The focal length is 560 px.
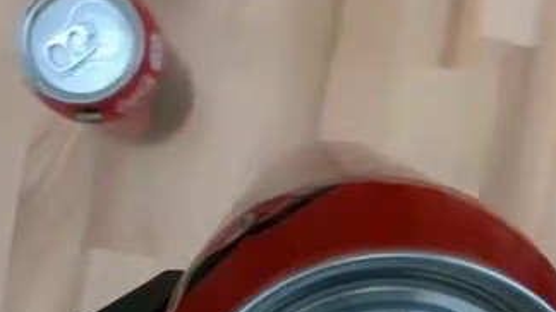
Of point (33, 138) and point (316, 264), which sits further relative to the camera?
point (33, 138)

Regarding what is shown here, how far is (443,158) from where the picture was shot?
370 mm

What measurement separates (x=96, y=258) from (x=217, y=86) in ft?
0.447

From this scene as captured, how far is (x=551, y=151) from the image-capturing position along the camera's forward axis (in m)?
0.371

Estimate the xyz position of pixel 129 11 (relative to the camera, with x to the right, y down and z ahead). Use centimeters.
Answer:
(-6.4, -6.3, 25.2)

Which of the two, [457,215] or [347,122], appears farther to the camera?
[347,122]

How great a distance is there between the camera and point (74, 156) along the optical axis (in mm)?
369

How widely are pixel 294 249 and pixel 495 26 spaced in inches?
13.87

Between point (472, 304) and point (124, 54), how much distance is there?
21.3 cm

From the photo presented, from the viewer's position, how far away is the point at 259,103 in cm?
37.2

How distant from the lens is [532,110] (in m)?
0.373

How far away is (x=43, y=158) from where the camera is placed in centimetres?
36.8

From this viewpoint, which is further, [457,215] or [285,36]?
[285,36]

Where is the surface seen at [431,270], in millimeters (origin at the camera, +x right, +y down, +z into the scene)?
(20, 15, 69)

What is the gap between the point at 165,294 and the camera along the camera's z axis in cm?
9.3

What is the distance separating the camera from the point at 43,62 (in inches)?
9.82

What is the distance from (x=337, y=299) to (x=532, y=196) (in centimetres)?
34.1

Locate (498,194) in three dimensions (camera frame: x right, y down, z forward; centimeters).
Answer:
(15.0, 2.6, 36.8)

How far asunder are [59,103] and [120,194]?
12.4 cm

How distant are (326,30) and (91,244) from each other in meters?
0.209

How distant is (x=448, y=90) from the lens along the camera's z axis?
37.4 cm
